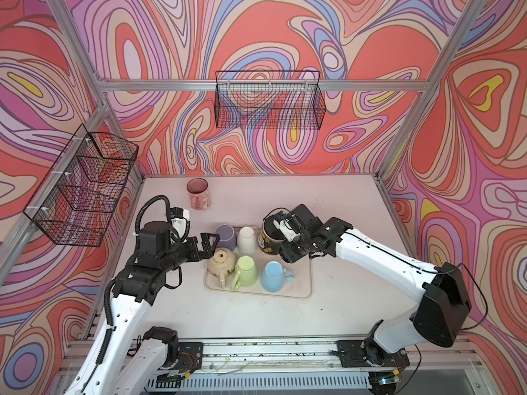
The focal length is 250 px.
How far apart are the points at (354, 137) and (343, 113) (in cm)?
14.2
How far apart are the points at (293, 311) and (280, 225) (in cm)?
31.7
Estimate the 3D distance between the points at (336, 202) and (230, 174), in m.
0.525
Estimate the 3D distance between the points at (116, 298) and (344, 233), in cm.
48.6
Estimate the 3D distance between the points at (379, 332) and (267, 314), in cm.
34.2
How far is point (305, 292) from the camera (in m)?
0.875
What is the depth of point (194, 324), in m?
0.855
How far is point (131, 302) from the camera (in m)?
0.474
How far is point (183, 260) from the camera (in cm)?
63.2
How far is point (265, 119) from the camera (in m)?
1.050
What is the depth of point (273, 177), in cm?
124.8
